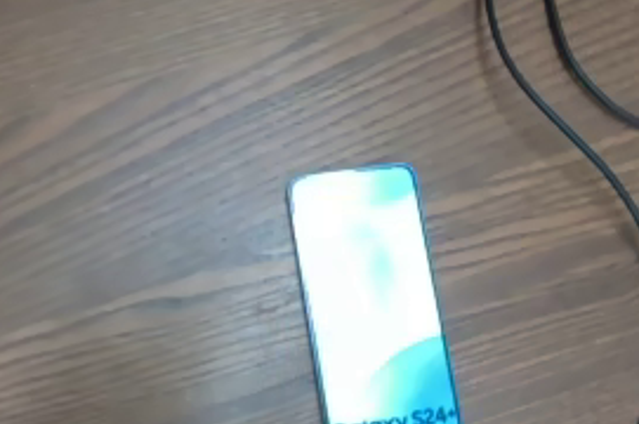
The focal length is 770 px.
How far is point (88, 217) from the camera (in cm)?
43.7
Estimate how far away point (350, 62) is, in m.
0.469
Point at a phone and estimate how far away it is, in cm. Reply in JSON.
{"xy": [371, 309], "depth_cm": 43.4}
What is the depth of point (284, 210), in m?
0.448
